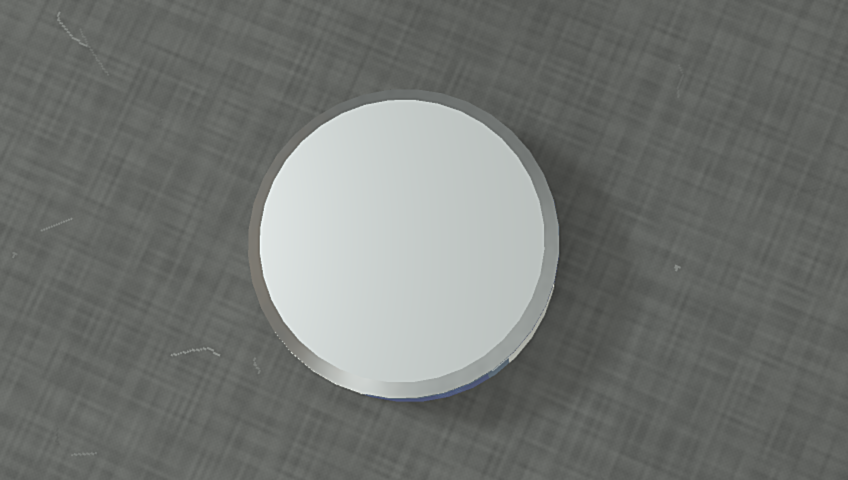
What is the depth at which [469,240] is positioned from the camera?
38.3 cm

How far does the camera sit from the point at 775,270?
41.1cm

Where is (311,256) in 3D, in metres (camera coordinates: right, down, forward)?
(-0.030, 0.004, 0.385)

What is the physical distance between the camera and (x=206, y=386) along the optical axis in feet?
1.37

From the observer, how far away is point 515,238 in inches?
15.03

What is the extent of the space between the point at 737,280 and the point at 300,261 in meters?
0.13

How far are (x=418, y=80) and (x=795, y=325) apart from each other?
13.1cm

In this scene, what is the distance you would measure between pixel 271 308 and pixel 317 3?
102mm

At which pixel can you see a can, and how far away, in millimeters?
(404,245), 384 millimeters

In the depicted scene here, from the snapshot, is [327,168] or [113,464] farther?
[113,464]

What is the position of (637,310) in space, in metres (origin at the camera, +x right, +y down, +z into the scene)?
(0.062, 0.020, 0.412)

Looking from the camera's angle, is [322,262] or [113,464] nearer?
[322,262]

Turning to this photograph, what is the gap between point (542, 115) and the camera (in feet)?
1.38

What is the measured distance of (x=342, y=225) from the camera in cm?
38.6

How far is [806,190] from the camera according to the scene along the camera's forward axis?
413 mm

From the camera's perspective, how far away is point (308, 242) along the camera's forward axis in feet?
1.26

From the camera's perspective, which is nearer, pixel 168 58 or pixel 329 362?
pixel 329 362

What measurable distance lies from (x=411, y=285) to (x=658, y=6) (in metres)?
0.12
